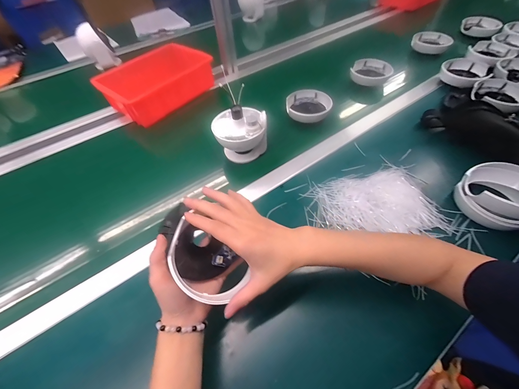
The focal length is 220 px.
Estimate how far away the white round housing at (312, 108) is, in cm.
59.0
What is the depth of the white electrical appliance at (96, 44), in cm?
79.7
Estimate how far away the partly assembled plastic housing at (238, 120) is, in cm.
48.4
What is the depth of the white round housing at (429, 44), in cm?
77.3
